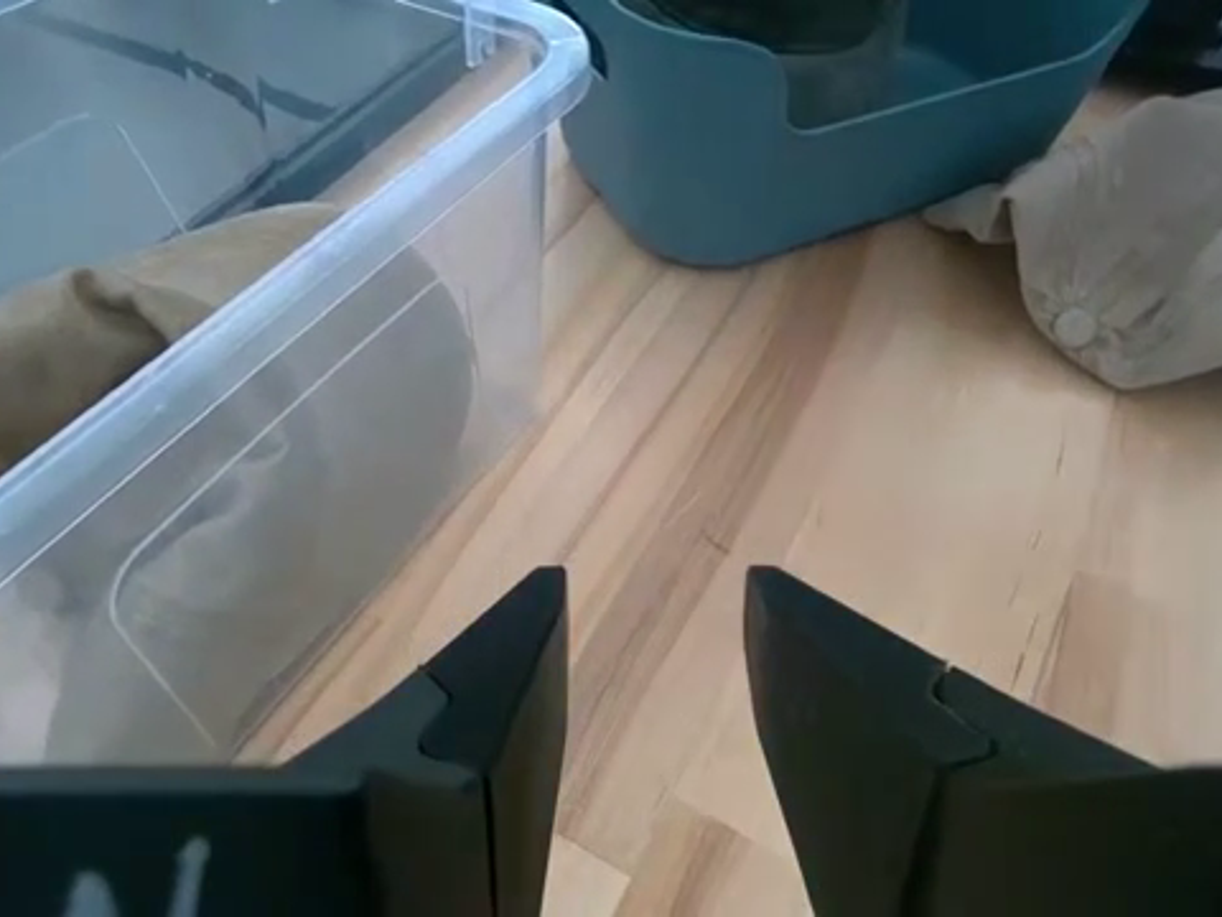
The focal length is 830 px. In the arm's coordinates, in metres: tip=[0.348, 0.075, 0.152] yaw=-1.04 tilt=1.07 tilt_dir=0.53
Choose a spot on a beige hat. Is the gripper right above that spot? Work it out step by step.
Beige hat: at (1192, 220)
Going straight down, the gripper lands at: (621, 907)
Gap right in the picture ≈ 0.243 m
Gap up in the picture ≈ 0.246 m
Picture right, in the arm's axes = (cos(yaw), sin(yaw)) = (cos(-1.04), sin(-1.04)) = (0.506, -0.862)
Picture up, in the arm's axes = (-sin(yaw), cos(yaw)) = (0.862, 0.506)
Move = gap right · picture right + gap up · picture up = 0.243 · (0.506, -0.862) + 0.246 · (0.862, 0.506) = (0.335, -0.085) m
Goal = tip + move = (0.348, 0.075) + (0.335, -0.085) = (0.683, -0.010) m
Distance to move = √(0.335² + (-0.085)²) = 0.346 m
Lined up (within 0.02 m)? 0.346 ≥ 0.02, so no
